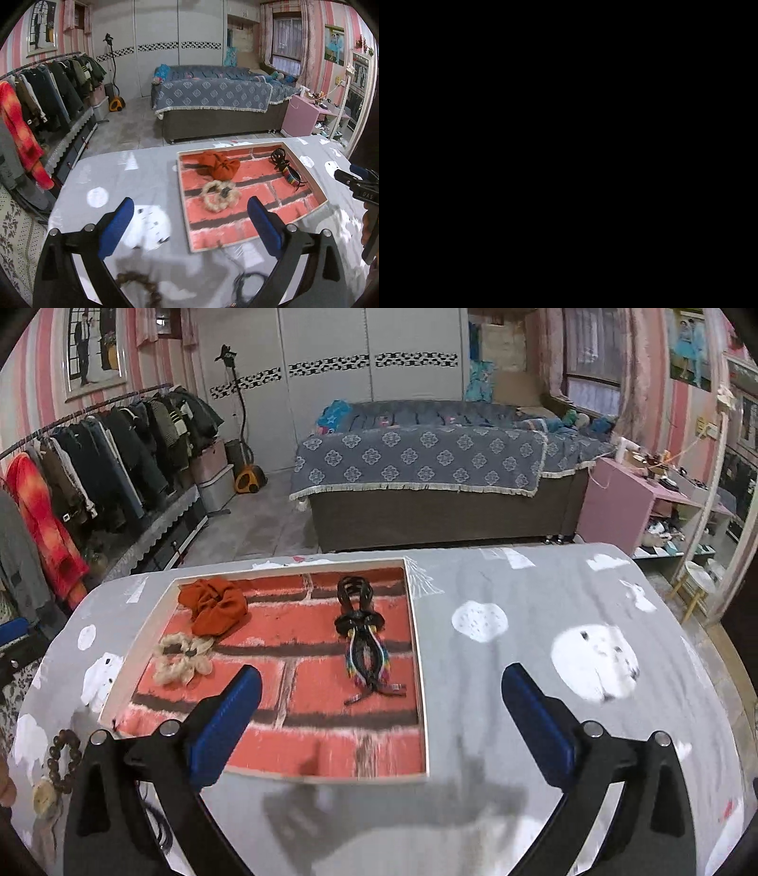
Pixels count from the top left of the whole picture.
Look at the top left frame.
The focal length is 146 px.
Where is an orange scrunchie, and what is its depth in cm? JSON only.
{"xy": [219, 165], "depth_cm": 32.6}
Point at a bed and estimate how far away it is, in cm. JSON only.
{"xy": [213, 102], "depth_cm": 143.3}
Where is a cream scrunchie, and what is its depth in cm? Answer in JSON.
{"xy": [220, 197], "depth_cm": 28.0}
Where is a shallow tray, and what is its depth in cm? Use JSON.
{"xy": [183, 201], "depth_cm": 25.9}
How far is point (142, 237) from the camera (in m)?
0.227
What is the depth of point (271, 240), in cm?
6.5
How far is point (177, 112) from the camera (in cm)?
144.3
